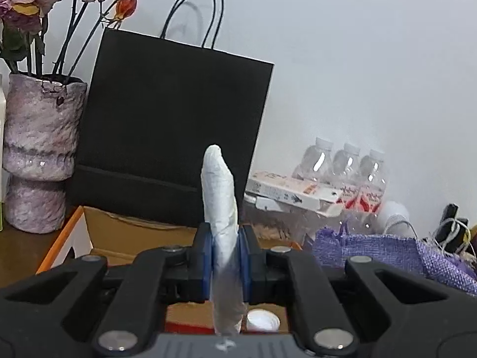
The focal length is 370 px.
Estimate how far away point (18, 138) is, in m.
0.467
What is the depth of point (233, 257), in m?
0.122
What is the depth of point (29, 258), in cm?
44.6
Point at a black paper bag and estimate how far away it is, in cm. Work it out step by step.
Position in the image: (161, 101)
Opposite edges: (150, 219), (188, 45)
Span in the image = sqrt((188 - 150)**2 + (219 - 45)**2) = 178 px
Physical span ~ 26.1 cm
Depth = focal length * physical span / span in the image = 370 * 26.1 / 178 = 54.3 cm
